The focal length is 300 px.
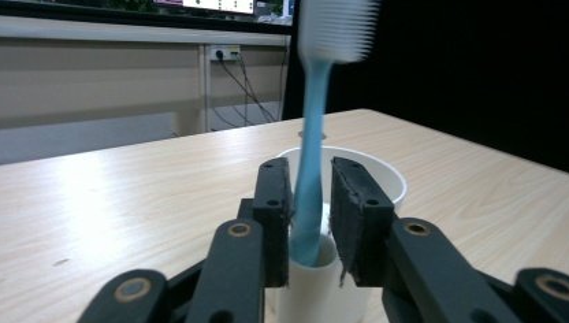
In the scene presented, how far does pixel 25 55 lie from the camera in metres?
1.054

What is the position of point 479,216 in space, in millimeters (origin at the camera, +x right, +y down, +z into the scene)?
(210, 60, 316)

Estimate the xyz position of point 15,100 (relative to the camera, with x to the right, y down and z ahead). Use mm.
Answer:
(-989, -224, 1090)

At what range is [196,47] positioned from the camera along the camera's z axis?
1394mm

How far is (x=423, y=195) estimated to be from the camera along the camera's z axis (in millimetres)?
349

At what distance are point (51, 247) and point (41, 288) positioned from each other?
0.042 m

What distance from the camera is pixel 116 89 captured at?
1274 mm

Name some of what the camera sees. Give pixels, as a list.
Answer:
- small white holder (318, 285)

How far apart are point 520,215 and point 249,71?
1.471 metres

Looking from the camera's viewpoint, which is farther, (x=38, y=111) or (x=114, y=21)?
(x=38, y=111)

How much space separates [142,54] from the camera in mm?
1273

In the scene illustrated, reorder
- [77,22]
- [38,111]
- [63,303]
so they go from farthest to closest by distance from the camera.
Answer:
[38,111] → [77,22] → [63,303]

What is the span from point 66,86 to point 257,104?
91.3 centimetres

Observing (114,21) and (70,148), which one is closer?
(114,21)

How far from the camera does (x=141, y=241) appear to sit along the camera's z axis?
0.784 ft

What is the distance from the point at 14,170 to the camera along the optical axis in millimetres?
318

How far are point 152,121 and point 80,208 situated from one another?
2.019 meters

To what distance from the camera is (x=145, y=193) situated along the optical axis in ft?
0.991
